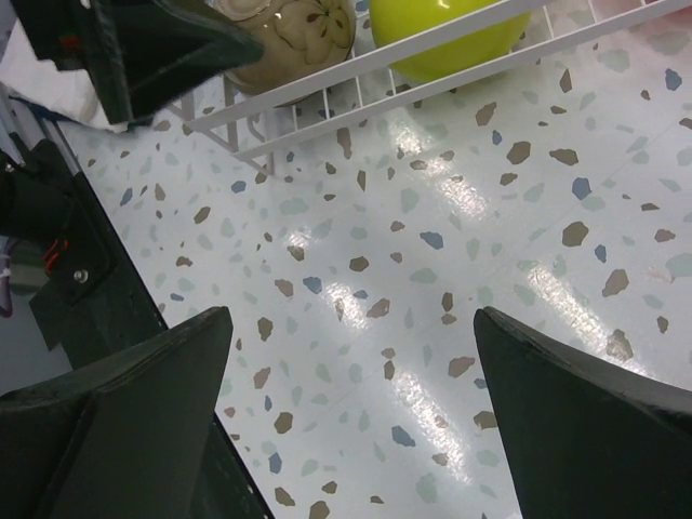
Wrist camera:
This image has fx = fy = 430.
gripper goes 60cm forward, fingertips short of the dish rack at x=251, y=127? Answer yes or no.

no

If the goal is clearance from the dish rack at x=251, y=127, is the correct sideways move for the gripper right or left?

right

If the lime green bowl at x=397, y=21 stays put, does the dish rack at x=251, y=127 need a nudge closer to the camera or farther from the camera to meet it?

closer

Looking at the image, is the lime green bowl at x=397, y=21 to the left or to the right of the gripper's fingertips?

right

